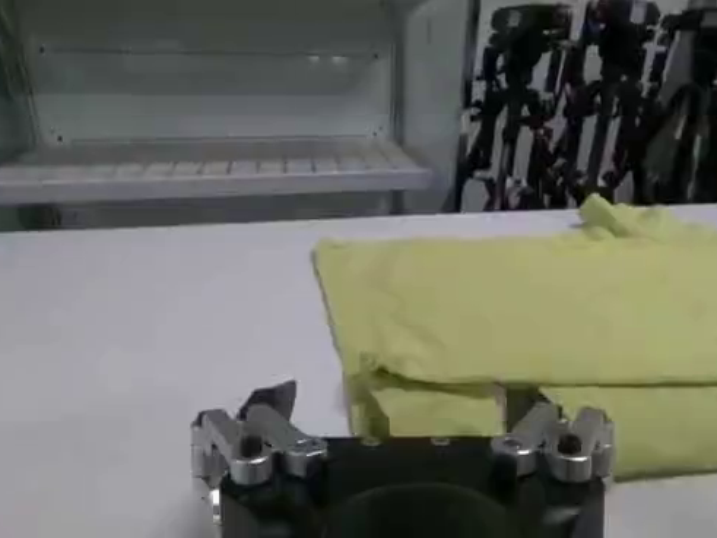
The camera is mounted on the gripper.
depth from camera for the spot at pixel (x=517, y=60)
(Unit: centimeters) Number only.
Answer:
109.0
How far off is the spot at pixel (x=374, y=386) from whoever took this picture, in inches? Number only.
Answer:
11.0
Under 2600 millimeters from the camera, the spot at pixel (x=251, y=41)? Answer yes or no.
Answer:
yes
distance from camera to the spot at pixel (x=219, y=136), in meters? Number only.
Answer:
1.237
